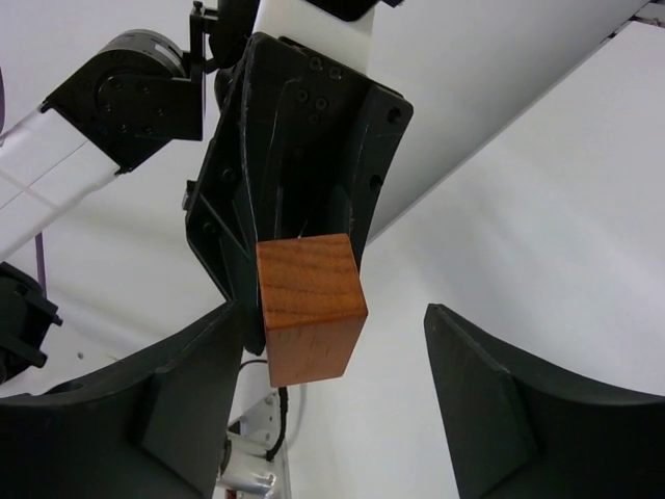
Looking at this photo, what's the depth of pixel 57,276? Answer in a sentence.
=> In this image, the depth of pixel 57,276 is roughly 735 mm.
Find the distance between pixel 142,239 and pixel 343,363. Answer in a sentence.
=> The 3D distance between pixel 142,239 and pixel 343,363 comes to 673 mm.
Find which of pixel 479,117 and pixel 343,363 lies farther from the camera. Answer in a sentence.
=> Of pixel 479,117 and pixel 343,363, the more remote from the camera is pixel 479,117.
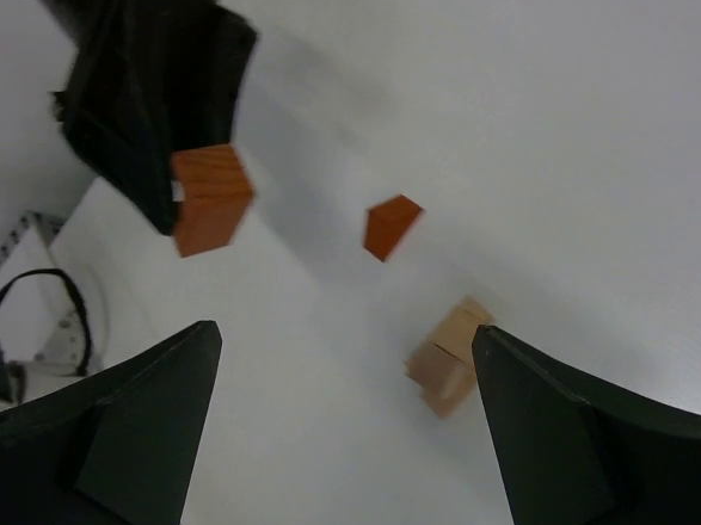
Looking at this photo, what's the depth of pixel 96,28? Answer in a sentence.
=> In this image, the depth of pixel 96,28 is roughly 237 mm.
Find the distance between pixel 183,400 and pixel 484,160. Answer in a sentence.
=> The 3D distance between pixel 183,400 and pixel 484,160 comes to 336 mm.
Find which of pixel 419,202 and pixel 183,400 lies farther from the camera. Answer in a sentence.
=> Of pixel 419,202 and pixel 183,400, the more remote from the camera is pixel 419,202.
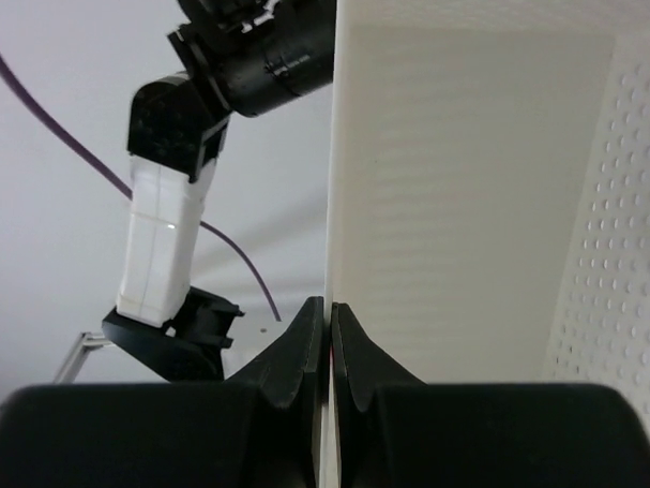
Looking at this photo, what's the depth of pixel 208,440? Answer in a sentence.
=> In this image, the depth of pixel 208,440 is roughly 31 mm.
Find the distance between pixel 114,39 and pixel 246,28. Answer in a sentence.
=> The 3D distance between pixel 114,39 and pixel 246,28 comes to 397 mm.
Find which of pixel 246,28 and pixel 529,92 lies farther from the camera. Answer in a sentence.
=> Of pixel 246,28 and pixel 529,92, the more remote from the camera is pixel 246,28.
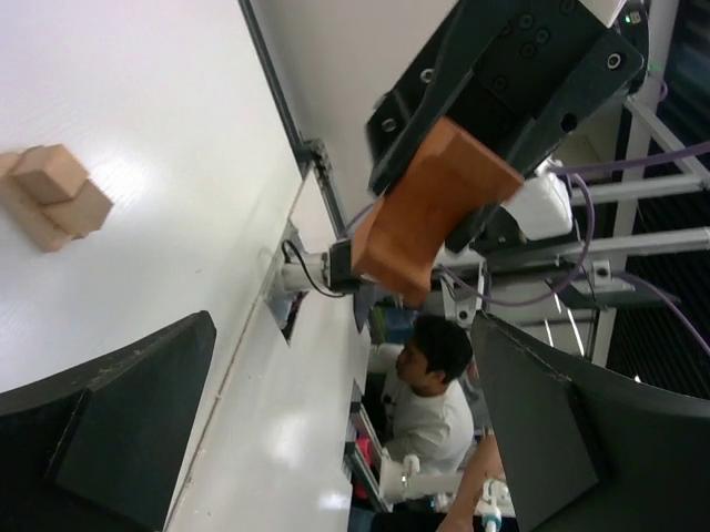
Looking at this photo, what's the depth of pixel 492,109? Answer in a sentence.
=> In this image, the depth of pixel 492,109 is roughly 209 mm.
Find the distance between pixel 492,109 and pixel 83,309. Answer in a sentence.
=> The 3D distance between pixel 492,109 and pixel 83,309 comes to 358 mm.
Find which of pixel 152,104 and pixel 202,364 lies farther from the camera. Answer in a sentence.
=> Of pixel 152,104 and pixel 202,364, the more remote from the camera is pixel 152,104.
